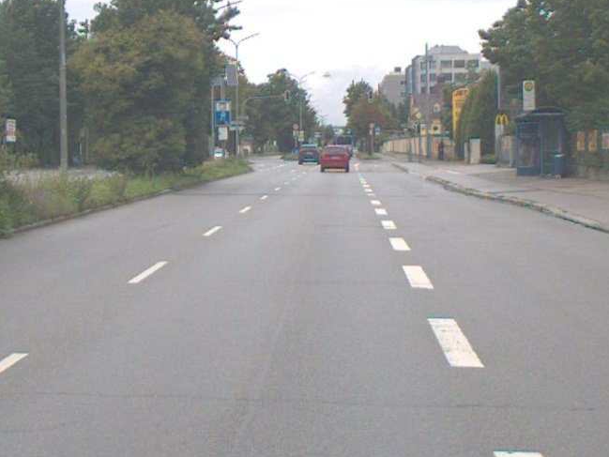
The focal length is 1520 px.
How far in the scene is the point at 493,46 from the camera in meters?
73.3

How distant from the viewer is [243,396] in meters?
9.25

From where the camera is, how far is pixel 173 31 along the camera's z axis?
171ft

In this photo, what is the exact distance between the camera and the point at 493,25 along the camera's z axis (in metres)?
72.6

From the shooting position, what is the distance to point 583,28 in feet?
188

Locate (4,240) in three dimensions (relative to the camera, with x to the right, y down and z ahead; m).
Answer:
(-4.77, 0.20, 23.86)

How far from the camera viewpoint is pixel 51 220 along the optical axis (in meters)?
28.4

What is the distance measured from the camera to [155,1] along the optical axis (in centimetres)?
5297

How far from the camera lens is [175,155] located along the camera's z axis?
190ft

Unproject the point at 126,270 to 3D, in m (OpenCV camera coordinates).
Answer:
(-2.19, 0.49, 18.53)

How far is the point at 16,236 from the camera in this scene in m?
24.9

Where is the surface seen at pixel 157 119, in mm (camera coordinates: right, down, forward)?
(-5088, -3599, 52132)
